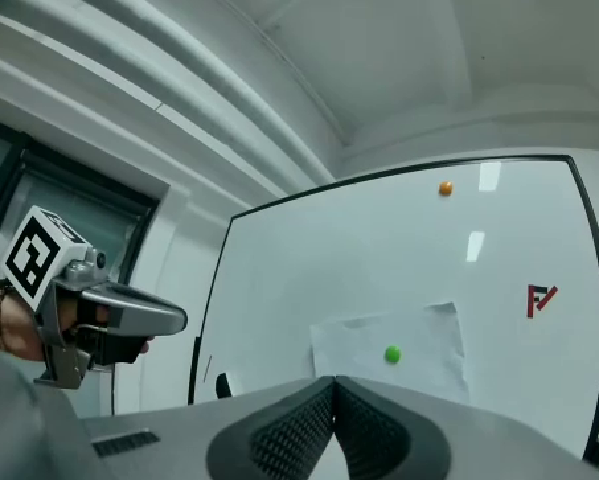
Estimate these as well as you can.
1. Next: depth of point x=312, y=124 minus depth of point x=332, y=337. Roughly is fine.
54 inches
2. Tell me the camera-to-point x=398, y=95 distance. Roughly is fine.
65 inches
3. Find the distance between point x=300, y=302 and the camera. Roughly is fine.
20 inches
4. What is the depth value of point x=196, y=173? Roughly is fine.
41 inches
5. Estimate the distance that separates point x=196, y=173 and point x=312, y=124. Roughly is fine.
47 inches
